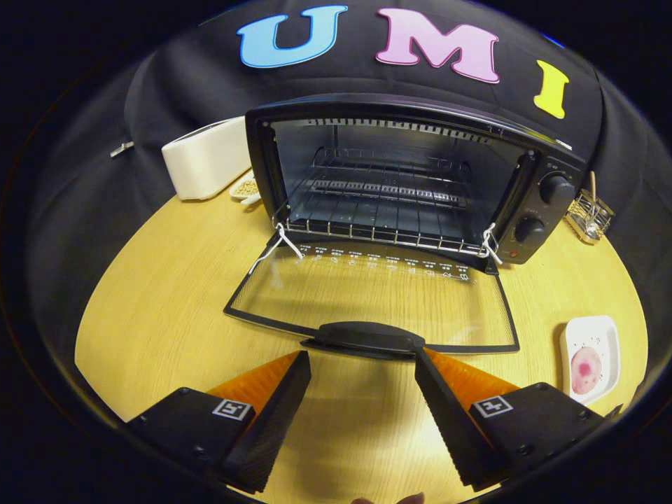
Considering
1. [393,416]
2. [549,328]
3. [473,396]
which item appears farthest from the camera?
[549,328]

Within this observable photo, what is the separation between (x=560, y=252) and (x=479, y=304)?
24.7 cm

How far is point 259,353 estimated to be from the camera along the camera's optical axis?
0.19 metres

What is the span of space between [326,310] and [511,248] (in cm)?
22.7

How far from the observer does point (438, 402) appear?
0.08m

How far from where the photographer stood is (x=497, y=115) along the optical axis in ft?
1.42

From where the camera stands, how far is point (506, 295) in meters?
0.22

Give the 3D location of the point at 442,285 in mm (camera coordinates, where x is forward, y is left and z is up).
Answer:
(230, -116, -43)

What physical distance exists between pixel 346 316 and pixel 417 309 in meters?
0.07

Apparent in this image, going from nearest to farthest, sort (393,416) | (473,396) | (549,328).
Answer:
(473,396) < (393,416) < (549,328)

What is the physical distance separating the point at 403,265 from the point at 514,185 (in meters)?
0.16

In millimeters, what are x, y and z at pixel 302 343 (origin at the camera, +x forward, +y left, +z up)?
(190, 33, -93)

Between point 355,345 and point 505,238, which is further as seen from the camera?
point 505,238

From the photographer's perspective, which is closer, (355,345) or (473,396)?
(473,396)

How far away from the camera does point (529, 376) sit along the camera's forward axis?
0.453ft

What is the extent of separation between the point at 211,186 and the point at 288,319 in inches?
13.91

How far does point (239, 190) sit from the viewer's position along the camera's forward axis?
1.288 ft

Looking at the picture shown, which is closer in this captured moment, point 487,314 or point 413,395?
point 413,395

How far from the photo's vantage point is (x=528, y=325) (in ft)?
0.60

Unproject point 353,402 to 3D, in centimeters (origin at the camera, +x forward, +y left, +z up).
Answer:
(15.1, -1.0, -14.3)

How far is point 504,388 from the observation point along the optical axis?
68 mm

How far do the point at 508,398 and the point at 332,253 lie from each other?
239 millimetres

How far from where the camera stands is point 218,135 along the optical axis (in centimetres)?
35.1
